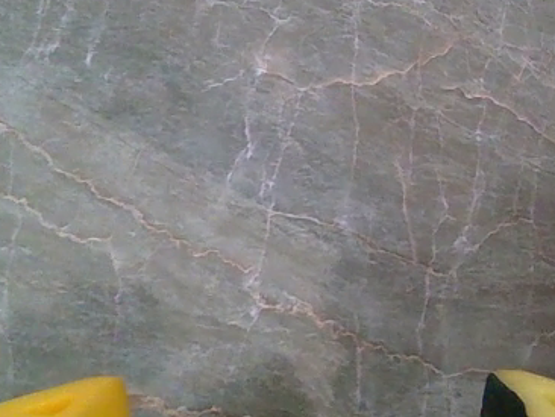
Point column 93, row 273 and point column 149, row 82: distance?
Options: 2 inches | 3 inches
2 inches
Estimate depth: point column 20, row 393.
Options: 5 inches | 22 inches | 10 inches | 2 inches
5 inches
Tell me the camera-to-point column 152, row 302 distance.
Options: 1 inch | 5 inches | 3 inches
5 inches
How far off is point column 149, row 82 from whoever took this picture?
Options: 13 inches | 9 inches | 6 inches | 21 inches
6 inches
